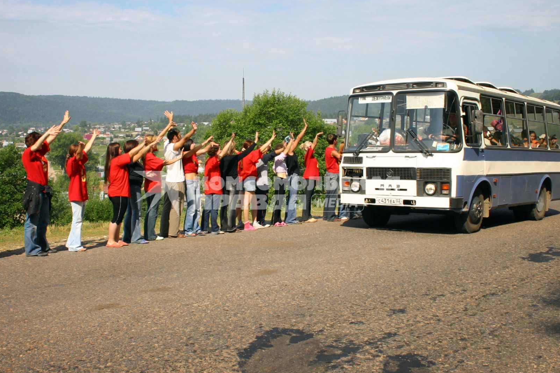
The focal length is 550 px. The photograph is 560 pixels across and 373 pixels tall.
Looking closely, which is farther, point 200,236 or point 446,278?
point 200,236

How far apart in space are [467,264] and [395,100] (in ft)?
14.9

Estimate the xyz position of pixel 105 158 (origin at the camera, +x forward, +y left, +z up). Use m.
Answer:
(9.79, 3.14, 0.50)

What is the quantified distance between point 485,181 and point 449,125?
1.73 metres

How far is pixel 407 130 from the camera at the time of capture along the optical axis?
36.8 ft

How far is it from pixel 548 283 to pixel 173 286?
471cm

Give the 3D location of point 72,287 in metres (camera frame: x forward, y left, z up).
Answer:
(6.61, 2.53, -1.23)

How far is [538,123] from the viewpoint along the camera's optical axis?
1445 centimetres

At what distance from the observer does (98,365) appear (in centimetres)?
415

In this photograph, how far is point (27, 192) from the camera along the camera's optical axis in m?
8.62

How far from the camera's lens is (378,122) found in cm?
1173

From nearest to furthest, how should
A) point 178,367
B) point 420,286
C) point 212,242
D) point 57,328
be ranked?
point 178,367 → point 57,328 → point 420,286 → point 212,242

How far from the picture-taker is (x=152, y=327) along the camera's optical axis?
5.04 meters

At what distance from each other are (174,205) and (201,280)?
4265 mm

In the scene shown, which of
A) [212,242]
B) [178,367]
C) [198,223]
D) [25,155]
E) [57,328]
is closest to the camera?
[178,367]

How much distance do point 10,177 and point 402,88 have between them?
133 feet

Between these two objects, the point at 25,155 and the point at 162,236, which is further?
the point at 162,236

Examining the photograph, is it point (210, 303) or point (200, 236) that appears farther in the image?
point (200, 236)

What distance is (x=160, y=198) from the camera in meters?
11.1

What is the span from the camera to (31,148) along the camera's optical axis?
334 inches

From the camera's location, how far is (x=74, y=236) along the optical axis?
9.26 m

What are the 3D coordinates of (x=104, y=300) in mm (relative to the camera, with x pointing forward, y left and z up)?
(5975, 1928, -1255)

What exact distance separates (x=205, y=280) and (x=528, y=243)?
6.24 metres
